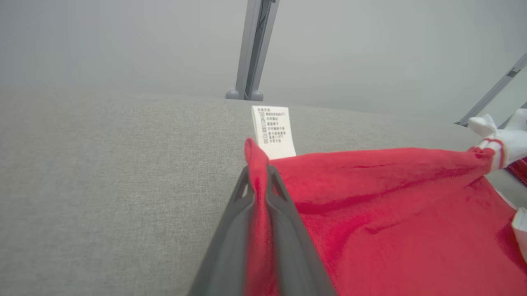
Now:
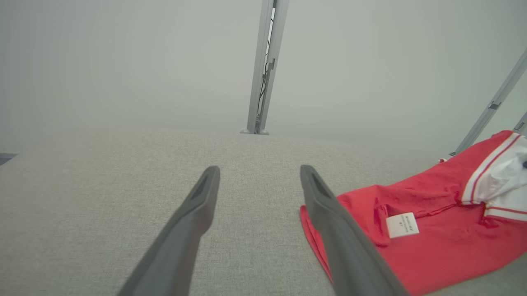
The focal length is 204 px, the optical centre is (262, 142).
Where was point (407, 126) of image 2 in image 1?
[419, 94]
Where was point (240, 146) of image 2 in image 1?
[239, 128]
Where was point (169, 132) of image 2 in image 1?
[116, 99]
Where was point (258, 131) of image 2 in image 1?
[249, 92]
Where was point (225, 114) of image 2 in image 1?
[206, 68]
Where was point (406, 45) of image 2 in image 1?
out of view
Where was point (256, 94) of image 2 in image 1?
[250, 42]
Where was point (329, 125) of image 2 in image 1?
[337, 89]
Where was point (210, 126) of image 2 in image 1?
[186, 85]
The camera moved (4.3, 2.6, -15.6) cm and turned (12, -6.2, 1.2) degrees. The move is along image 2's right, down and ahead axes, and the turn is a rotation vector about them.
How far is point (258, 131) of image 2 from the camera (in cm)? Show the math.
Match in image 1: (249, 92)
Lens distortion: small
Without the rotation = (249, 92) rotated by (-12, 6.2, -1.2) degrees = (271, 136)
Parallax in x = 271 - 258 = 13 px
Pixels from centre = 271 - 262 = 9 px
Depth = (focal length * move right - pixels from centre * move ahead) / parallax = (204 * 4.3 - 9 * (-15.6)) / 13 = (877.2 - (-140.4)) / 13 = 1017.6 / 13 = 78.3 cm
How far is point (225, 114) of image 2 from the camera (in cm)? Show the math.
Match in image 1: (206, 68)
Lens distortion: small
Without the rotation = (206, 68) rotated by (-12, 6.2, -1.2) degrees = (230, 116)
Parallax in x = 230 - 225 = 5 px, too small to triangulate
Depth by eye: about 72.1 cm
